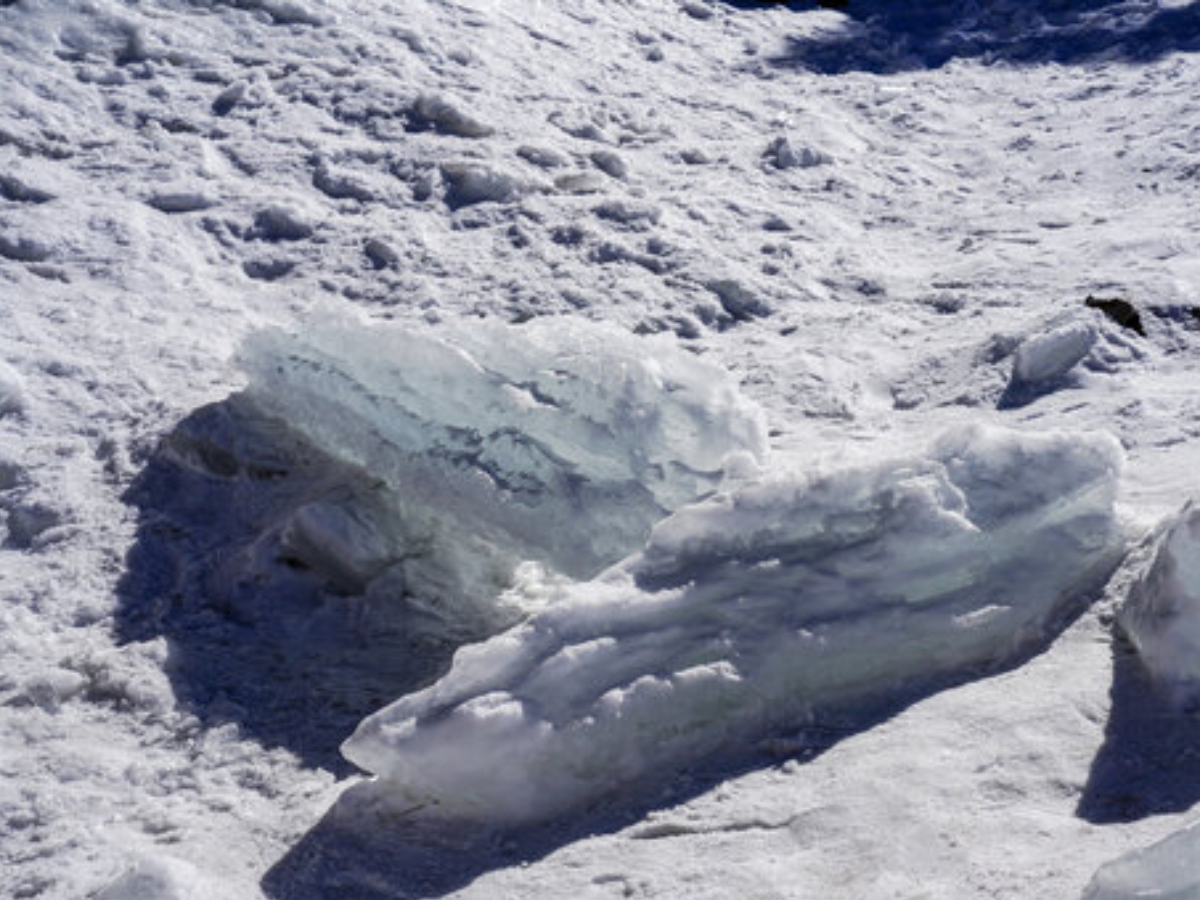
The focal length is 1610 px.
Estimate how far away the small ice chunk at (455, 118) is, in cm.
523.8
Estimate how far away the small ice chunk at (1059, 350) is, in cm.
416.4
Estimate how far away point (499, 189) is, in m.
4.97
